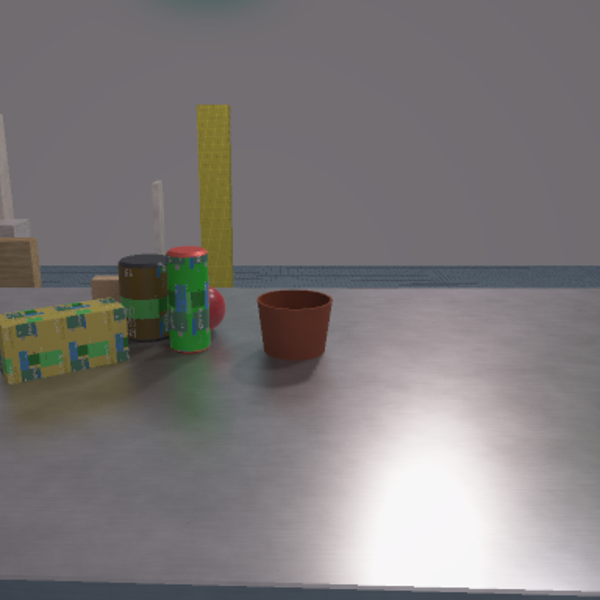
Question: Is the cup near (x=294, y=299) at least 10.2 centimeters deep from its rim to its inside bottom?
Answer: No

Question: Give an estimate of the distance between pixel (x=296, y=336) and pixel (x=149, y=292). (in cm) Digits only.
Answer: 21.0

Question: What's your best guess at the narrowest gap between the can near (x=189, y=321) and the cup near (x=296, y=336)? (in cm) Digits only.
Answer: 6.3

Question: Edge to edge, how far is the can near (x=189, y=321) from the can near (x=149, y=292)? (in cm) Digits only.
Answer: 2.3

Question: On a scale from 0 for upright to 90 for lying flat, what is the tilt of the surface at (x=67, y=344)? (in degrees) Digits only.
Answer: 0

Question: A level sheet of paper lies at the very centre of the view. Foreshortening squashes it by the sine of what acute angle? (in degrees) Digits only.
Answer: 16

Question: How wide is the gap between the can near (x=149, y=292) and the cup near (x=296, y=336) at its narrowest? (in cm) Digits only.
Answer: 12.8

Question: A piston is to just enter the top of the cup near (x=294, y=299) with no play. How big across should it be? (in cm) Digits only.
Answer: 9.1

